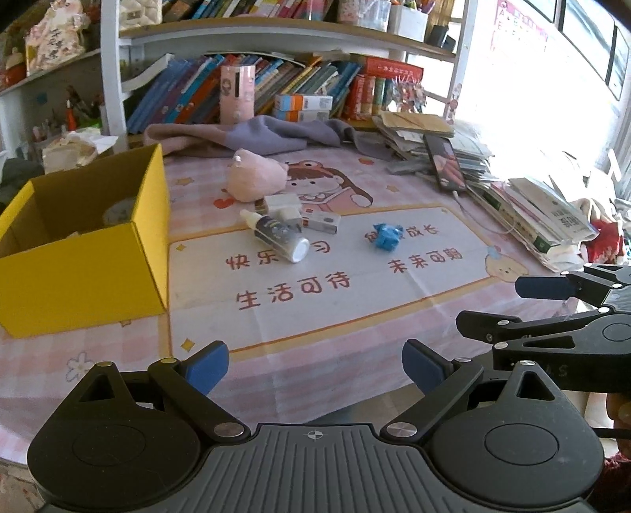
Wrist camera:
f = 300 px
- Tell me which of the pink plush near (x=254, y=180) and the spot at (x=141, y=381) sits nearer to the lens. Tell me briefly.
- The spot at (x=141, y=381) sits closer.
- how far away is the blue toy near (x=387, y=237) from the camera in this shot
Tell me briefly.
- Maybe 15.4 inches.
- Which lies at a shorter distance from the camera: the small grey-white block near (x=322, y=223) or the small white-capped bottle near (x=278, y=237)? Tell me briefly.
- the small white-capped bottle
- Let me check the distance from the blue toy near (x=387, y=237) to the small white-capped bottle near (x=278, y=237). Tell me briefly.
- 5.8 inches or so.
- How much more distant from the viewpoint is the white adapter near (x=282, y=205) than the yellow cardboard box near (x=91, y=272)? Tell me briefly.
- Looks like 8.0 inches.
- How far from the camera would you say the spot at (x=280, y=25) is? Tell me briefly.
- Around 20.5 inches.
